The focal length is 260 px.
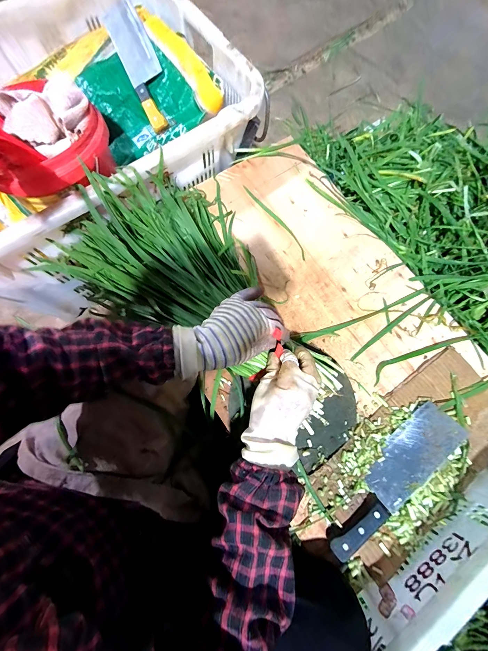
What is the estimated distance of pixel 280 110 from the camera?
867 mm

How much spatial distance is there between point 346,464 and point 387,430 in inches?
3.48

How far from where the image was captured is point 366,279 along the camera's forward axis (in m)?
0.500

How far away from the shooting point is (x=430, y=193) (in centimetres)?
50.9

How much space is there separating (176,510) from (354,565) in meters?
0.276

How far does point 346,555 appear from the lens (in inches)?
14.23

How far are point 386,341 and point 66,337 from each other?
48.5 cm

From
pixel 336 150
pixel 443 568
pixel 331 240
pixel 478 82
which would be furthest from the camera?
pixel 478 82

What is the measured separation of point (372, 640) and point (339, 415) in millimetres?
275

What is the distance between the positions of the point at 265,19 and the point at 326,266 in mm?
1144

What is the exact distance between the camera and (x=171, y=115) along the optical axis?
540mm

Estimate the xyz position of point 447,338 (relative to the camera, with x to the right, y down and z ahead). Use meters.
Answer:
(0.371, 0.023, 0.474)

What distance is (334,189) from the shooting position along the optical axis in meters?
0.546

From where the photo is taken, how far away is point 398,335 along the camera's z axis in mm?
474

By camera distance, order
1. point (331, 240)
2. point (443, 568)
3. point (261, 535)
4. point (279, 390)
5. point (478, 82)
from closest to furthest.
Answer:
point (261, 535) → point (279, 390) → point (443, 568) → point (331, 240) → point (478, 82)

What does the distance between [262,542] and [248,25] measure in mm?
1497

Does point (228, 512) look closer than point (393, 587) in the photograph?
Yes

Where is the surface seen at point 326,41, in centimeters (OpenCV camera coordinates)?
(30.9, -106.3, 97.4)

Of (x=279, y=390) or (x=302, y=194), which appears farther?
(x=302, y=194)

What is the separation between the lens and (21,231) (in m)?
0.381

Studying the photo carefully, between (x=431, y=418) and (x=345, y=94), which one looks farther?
(x=345, y=94)

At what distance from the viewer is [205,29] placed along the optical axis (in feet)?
1.647

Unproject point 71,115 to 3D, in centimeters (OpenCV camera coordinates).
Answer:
(-24.7, -30.2, 37.3)
